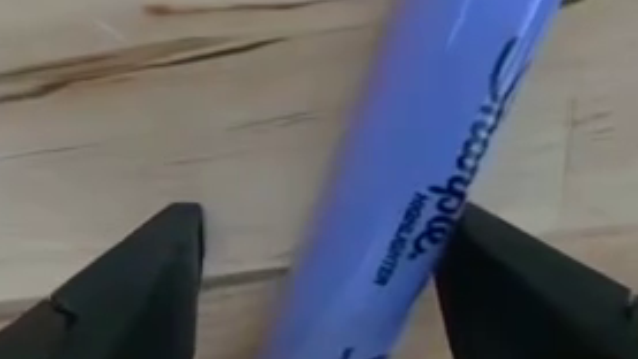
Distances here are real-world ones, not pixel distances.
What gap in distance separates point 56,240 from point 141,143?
2.1 centimetres

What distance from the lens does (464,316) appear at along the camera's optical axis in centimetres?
9.7

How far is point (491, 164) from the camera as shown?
11.3cm

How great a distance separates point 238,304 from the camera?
4.73 inches

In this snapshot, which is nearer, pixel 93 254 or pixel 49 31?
pixel 49 31

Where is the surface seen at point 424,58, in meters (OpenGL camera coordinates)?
(0.012, 0.014, -0.086)

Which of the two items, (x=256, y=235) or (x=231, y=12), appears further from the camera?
(x=256, y=235)

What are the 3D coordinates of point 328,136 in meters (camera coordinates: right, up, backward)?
(0.001, 0.006, -0.105)

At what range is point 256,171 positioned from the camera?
107 mm

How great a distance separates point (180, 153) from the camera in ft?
0.337

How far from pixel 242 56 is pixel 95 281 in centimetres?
3.5

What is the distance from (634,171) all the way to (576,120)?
0.048ft

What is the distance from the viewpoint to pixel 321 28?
3.77 inches

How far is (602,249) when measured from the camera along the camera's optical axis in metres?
0.126

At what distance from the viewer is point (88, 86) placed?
0.095 m

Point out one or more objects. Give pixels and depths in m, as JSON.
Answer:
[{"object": "pale purple highlighter-style marker", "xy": [471, 81], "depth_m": 0.086}]
